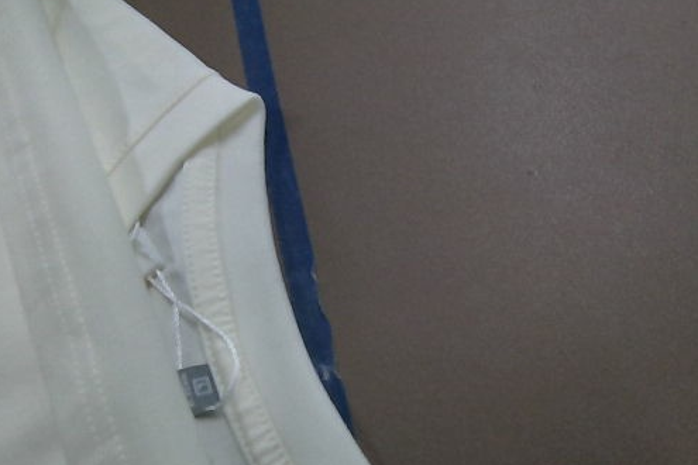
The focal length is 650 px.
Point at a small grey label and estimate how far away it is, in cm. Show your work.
Pixel: (199, 386)
Opposite edges: (192, 367), (207, 412)
Size in the image = √((207 - 192)² + (412 - 367)²) = 47 px
Physical size ≈ 1.5 cm
Depth = focal length · physical size / size in the image = 650 · 1.5 / 47 = 20.7 cm
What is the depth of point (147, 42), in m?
0.240
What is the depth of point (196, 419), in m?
0.191
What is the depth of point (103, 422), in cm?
18.5
